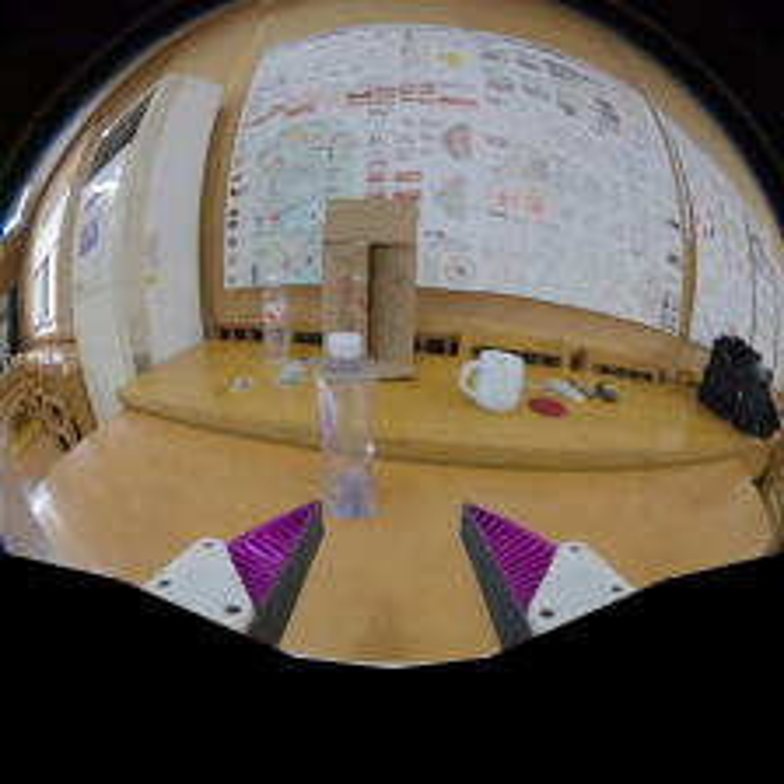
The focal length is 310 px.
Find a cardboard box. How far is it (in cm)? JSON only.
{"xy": [369, 264], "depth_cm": 67.4}
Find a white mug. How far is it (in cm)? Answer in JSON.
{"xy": [498, 372], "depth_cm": 52.2}
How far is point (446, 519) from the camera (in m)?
0.377
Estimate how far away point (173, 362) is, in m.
0.750
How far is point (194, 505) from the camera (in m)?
0.347
